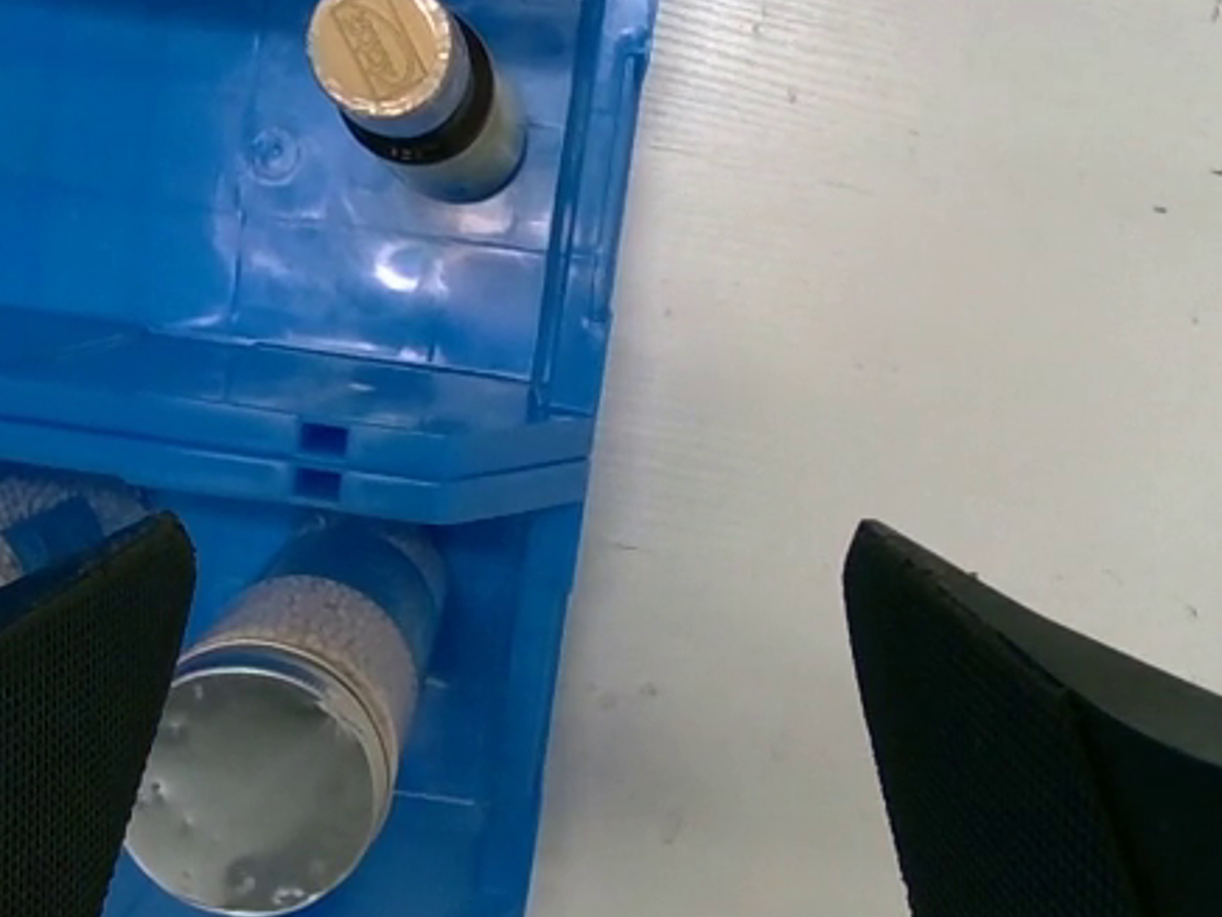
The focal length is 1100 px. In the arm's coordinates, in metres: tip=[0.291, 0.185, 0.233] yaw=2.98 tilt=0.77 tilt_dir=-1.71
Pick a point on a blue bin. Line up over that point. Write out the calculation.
Blue bin: at (21, 194)
Where the gripper would land: (549, 420)
Gap right in the picture ≈ -0.178 m
Gap up in the picture ≈ 0.064 m
Picture right, in the arm's axes = (cos(yaw), sin(yaw)) = (cos(2.98), sin(2.98)) = (-0.987, 0.161)
Picture up, in the arm's axes = (-sin(yaw), cos(yaw)) = (-0.161, -0.987)
Move = gap right × picture right + gap up × picture up = -0.178 × (-0.987, 0.161) + 0.064 × (-0.161, -0.987) = (0.165, -0.092) m
Goal = tip + move = (0.291, 0.185) + (0.165, -0.092) = (0.456, 0.093) m
Distance to move = √(0.165² + (-0.092)²) = 0.189 m
Already lined up (within 0.02 m)? 0.189 ≥ 0.02, so no
